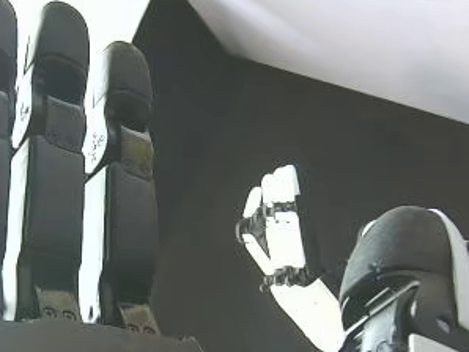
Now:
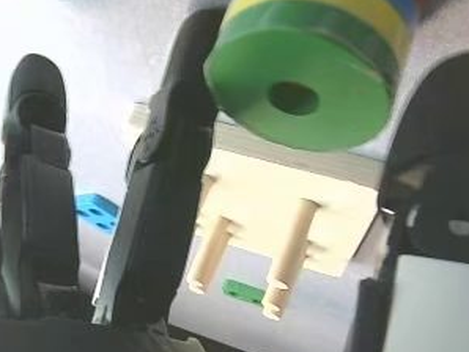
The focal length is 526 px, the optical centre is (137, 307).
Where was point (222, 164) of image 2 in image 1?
out of view
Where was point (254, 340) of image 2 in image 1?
[410, 74]
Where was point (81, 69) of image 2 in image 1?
out of view
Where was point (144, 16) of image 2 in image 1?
out of view
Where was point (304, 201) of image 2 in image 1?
out of view
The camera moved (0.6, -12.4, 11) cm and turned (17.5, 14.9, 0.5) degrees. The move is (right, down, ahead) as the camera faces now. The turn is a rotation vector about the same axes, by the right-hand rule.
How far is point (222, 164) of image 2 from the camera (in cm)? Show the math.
Same point in image 1: out of view, so can't triangulate
Depth ≈ 21.7 cm
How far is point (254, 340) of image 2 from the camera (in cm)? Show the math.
Same point in image 1: (410, 74)
Lens distortion: too large to triangulate
Depth ≈ 70.9 cm
